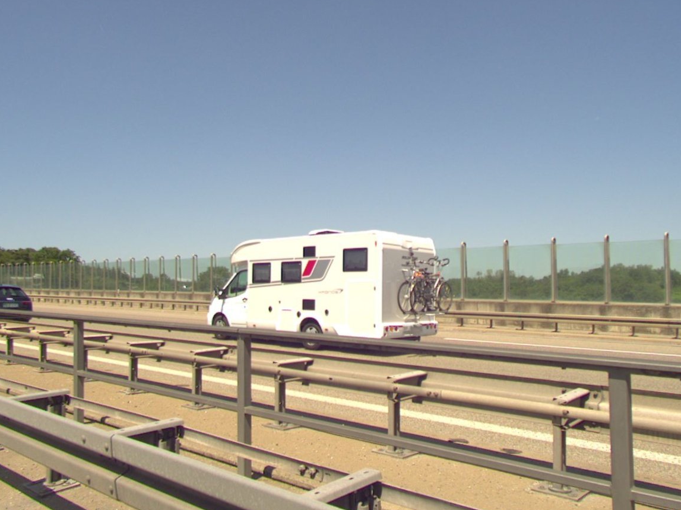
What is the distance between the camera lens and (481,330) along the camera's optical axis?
11.4 meters

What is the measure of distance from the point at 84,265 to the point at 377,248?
1687 inches

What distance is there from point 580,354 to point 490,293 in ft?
14.9

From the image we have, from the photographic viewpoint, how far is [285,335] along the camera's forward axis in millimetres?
15071

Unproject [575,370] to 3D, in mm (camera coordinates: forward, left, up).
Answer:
(11280, -4451, -2141)

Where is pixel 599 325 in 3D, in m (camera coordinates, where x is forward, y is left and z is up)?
(21.01, -9.11, -2.42)

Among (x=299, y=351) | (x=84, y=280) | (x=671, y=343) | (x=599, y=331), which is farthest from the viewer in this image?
(x=84, y=280)

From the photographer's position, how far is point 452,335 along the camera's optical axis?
11824 mm

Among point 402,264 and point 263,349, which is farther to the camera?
point 263,349

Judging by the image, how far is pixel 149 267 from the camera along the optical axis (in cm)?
4314

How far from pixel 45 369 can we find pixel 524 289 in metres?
8.42

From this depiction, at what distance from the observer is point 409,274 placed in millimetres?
12610

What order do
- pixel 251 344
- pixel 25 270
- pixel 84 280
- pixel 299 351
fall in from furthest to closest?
pixel 25 270 → pixel 84 280 → pixel 251 344 → pixel 299 351

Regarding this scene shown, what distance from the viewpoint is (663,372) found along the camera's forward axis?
11.3m

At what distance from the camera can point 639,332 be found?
20561 mm

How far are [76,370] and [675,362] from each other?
12091mm

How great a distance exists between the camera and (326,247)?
14.2m

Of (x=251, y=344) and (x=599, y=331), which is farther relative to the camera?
(x=599, y=331)

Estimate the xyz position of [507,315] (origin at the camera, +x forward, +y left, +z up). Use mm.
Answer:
(12149, -3405, -1206)

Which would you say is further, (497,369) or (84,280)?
(84,280)

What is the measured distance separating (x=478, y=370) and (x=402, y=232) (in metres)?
3.24

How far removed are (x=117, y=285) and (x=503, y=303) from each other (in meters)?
39.5

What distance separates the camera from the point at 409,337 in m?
12.5
